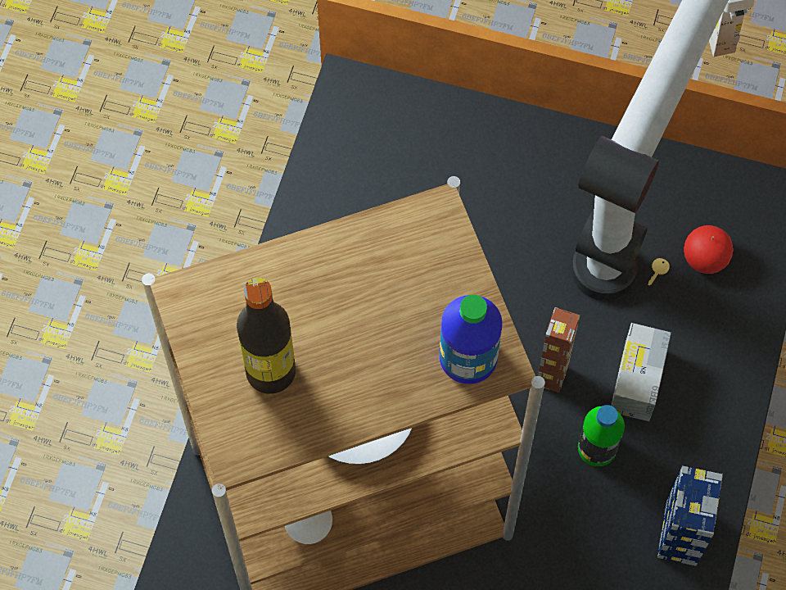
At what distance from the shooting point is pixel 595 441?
268.2 cm

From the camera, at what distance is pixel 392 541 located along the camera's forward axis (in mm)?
2713

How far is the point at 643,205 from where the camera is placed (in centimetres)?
295.9

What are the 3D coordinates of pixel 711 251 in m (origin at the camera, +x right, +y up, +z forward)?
(0.502, 0.069, 2.849)

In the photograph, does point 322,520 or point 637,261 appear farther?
point 637,261

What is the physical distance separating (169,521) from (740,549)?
4.051 ft

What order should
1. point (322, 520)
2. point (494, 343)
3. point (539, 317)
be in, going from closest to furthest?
point (494, 343)
point (322, 520)
point (539, 317)

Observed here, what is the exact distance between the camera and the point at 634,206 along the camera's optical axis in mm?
2469

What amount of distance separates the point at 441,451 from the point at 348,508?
9.44 inches

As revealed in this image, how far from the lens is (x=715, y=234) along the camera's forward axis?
9.380ft

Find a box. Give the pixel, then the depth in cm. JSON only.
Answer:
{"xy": [640, 371], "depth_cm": 275.8}

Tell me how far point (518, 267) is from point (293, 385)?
834 millimetres

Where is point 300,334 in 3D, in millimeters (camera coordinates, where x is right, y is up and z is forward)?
(-111, -48, 2185)

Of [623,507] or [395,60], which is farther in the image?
[395,60]

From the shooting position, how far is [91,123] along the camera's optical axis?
12.573 ft

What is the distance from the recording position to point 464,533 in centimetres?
271.8

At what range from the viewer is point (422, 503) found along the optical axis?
2524 mm

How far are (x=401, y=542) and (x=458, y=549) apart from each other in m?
0.085
